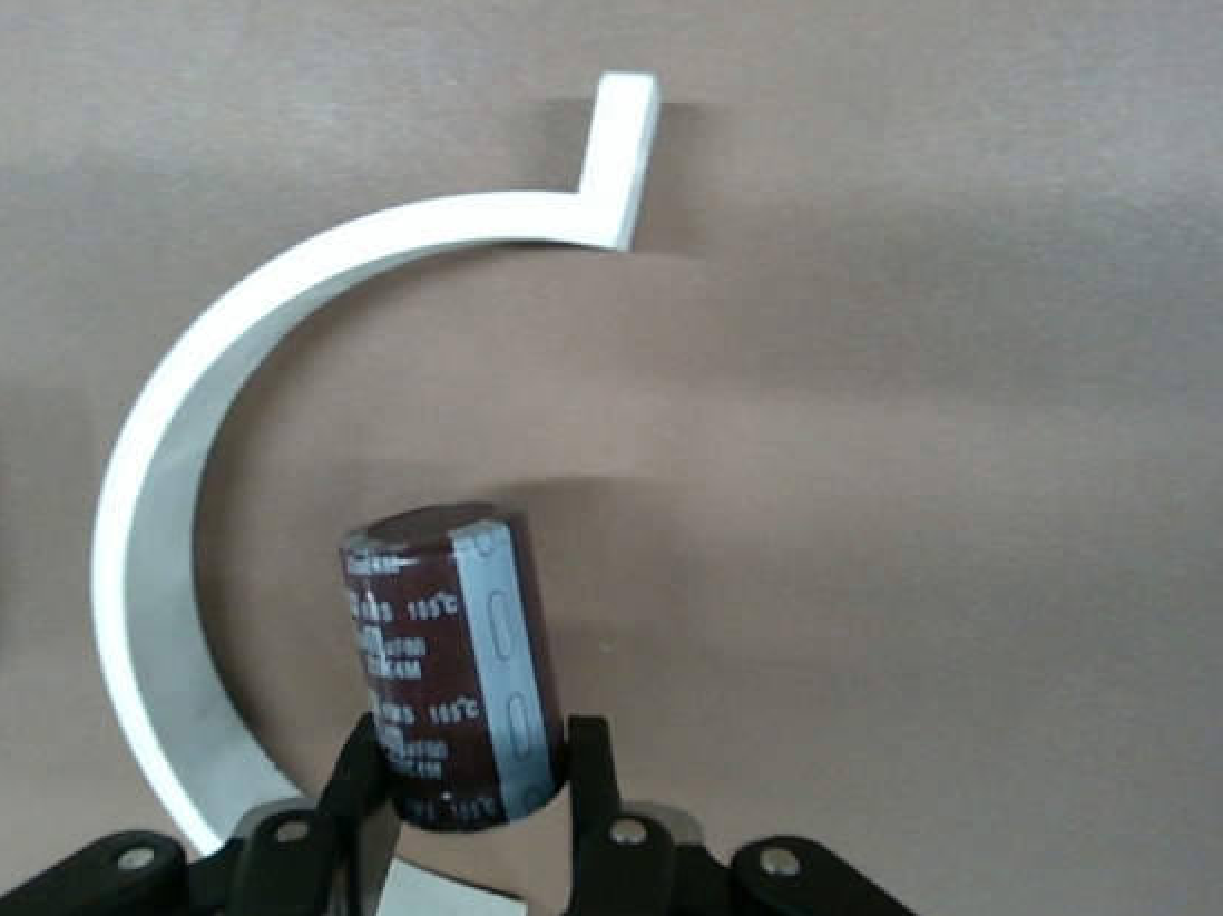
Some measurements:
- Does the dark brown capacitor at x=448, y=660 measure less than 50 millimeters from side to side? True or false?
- True.
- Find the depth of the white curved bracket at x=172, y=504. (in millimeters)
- 170 millimeters.
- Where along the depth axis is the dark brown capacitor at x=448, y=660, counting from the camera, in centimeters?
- 12.4 centimeters.
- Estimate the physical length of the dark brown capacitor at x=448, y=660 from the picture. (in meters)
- 0.049 meters.
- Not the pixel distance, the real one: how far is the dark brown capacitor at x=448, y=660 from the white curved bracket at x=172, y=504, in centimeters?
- 7.7 centimeters.
